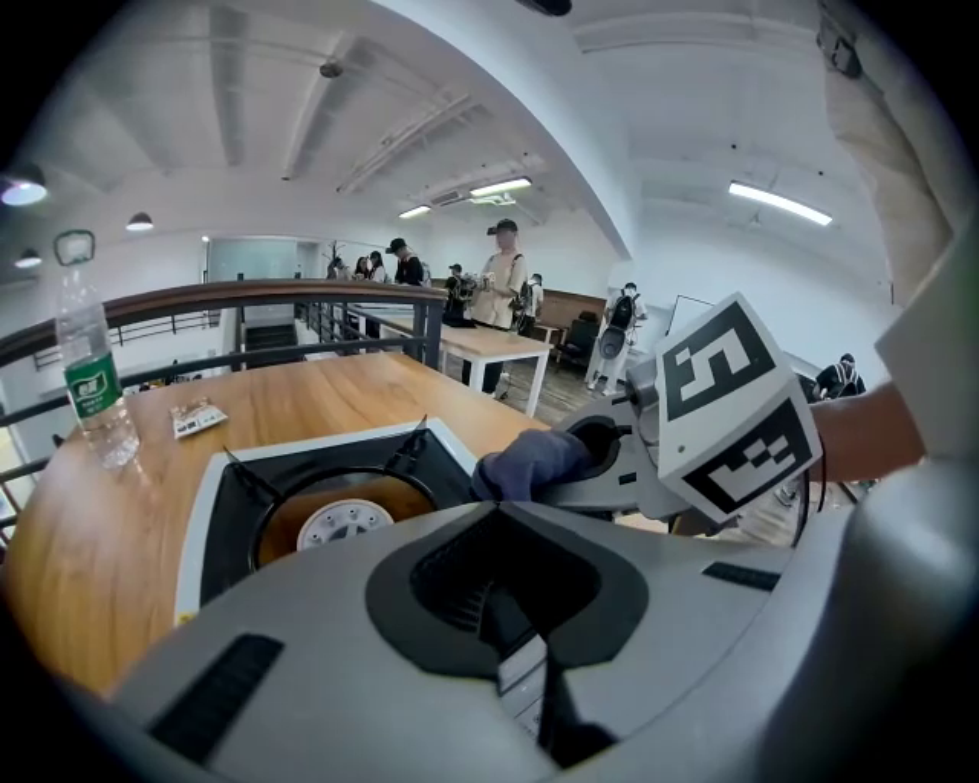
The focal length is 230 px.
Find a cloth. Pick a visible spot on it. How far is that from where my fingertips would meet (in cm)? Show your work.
Where the fingertips would meet: at (506, 496), depth ≈ 11.0 cm
Cloth: at (528, 459), depth ≈ 14.7 cm
Ahead = object depth - fingertip depth = 14.7 - 11.0 = 3.7 cm
Right of the fingertips ≈ 1.7 cm
Down from the fingertips ≈ -0.8 cm
Total distance = √(ahead² + right² + down²) = √(3.7² + 1.7² + (-0.8)²) = 4.1 cm
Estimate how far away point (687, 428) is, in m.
0.076
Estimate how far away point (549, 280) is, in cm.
413.2
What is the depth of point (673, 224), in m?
2.471
